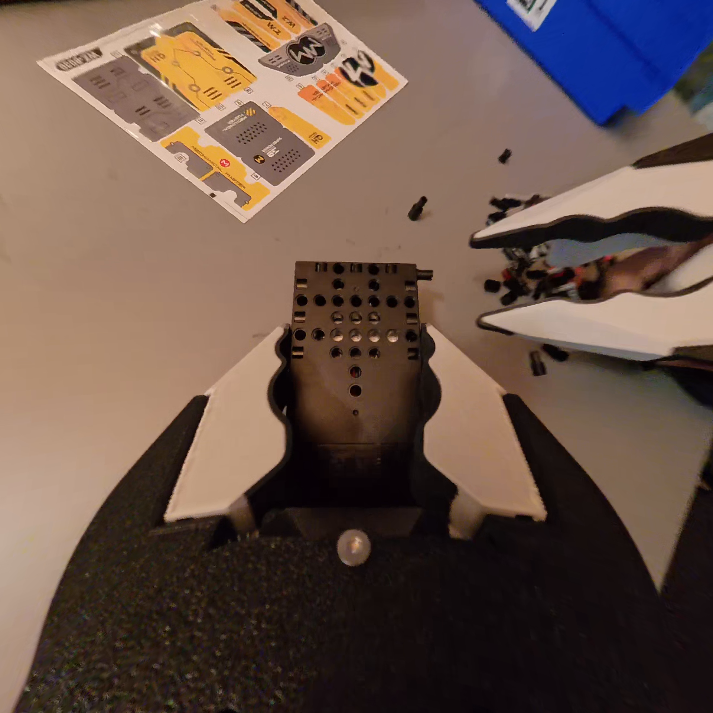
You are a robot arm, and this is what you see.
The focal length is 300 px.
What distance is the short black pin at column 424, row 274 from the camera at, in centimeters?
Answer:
Its depth is about 14.3 centimeters.
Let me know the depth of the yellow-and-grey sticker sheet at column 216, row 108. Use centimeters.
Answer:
I'd estimate 17.9 centimeters.
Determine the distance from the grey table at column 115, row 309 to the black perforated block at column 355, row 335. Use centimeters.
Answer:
approx 10.8 centimeters
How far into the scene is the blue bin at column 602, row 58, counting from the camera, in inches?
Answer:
The depth is 10.8 inches.
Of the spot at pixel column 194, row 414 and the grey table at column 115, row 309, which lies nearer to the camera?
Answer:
The spot at pixel column 194, row 414 is nearer.
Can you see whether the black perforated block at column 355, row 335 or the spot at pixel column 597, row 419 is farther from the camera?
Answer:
I'd go with the spot at pixel column 597, row 419.
